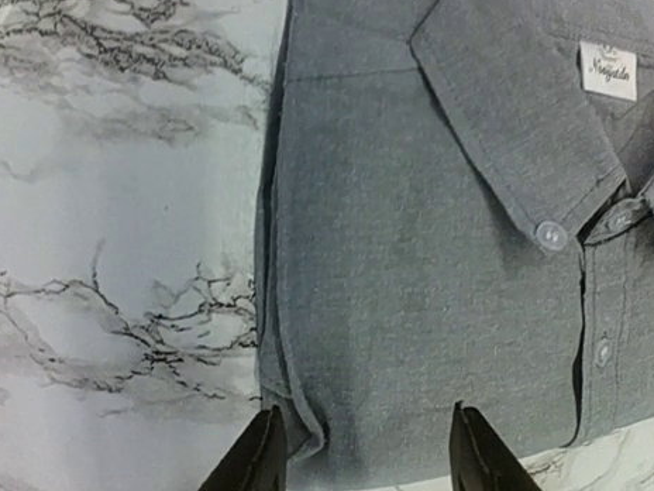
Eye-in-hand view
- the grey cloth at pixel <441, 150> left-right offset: Right 2.8 cm.
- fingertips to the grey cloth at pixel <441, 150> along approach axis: 10.2 cm.
